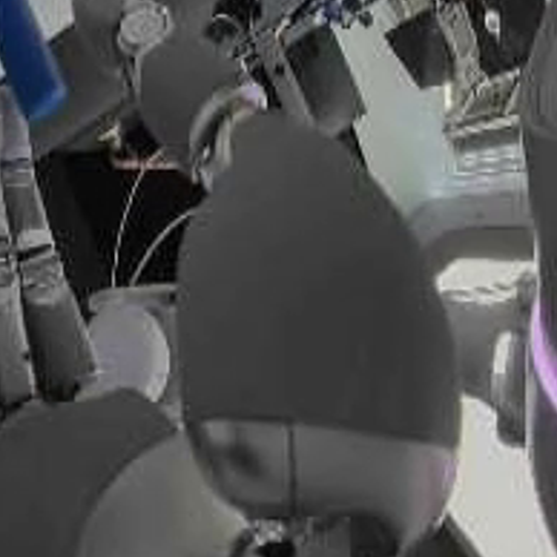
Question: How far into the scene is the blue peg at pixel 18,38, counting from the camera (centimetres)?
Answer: 8.0 centimetres

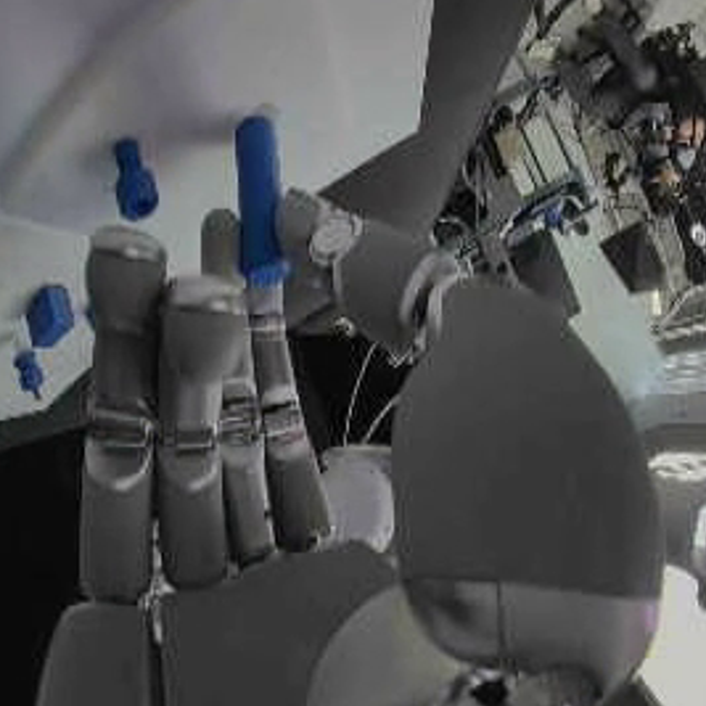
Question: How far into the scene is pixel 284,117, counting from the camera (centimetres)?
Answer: 13.5 centimetres

